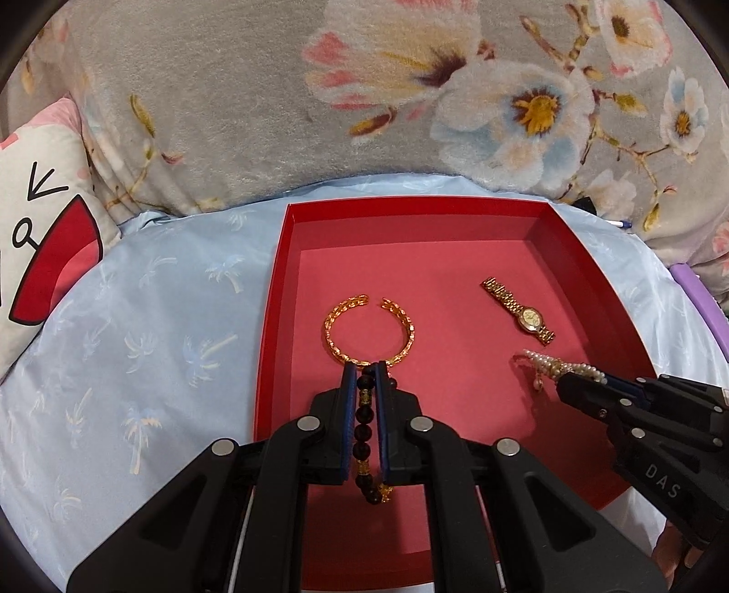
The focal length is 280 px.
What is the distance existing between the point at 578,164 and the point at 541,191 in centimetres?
7.7

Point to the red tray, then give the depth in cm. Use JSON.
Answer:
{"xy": [410, 210], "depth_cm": 22.4}

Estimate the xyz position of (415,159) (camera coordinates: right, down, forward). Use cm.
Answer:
(6.2, -16.6, 31.0)

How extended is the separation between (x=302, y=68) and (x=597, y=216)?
474 millimetres

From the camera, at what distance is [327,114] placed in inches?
10.22

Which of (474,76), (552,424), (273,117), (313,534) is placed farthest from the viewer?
(273,117)

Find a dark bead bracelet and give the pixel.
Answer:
(365,438)

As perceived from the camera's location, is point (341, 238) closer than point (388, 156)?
Yes

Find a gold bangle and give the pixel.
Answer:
(369, 331)

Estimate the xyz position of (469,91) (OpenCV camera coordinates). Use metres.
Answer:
(0.114, -0.220, 0.228)

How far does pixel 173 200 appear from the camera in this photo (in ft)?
1.063

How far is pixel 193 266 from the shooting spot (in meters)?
0.240

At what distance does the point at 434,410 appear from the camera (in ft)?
0.505

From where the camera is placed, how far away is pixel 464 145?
11.33 inches

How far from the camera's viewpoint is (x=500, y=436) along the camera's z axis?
5.53 inches

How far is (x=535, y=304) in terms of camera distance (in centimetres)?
20.4

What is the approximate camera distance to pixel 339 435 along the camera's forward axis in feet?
0.242

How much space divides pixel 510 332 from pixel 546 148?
0.267 metres

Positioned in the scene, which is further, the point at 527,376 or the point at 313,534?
the point at 527,376

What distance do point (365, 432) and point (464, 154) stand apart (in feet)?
1.058
